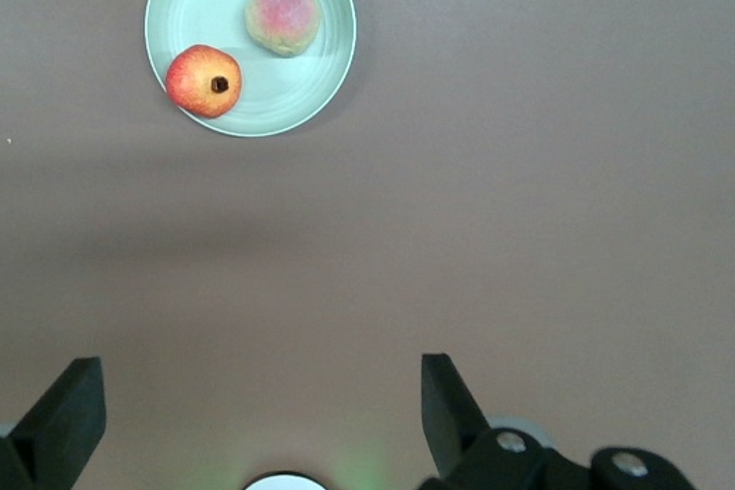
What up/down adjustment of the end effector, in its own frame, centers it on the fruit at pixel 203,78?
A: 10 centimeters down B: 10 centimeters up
B: 10 centimeters up
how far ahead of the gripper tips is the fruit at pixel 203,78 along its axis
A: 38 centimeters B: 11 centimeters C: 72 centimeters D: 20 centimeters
A: 38 centimeters
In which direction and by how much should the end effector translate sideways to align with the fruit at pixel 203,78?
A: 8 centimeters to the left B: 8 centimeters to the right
A: 8 centimeters to the left
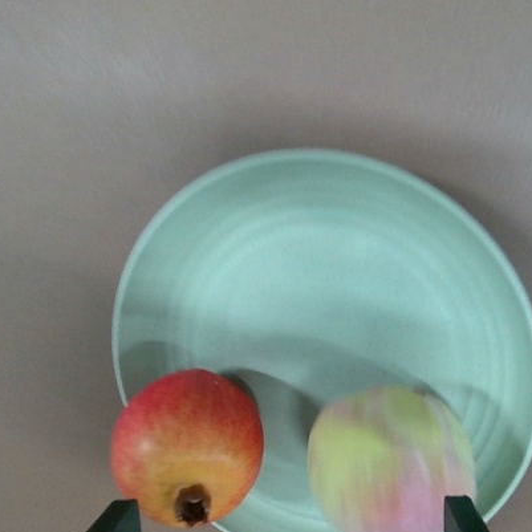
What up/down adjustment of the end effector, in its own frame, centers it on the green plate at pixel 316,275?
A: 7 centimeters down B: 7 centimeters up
B: 7 centimeters up
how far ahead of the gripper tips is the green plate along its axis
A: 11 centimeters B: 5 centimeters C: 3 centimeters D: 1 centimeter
A: 11 centimeters
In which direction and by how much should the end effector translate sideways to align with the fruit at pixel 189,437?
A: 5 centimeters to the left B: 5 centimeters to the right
A: 5 centimeters to the left
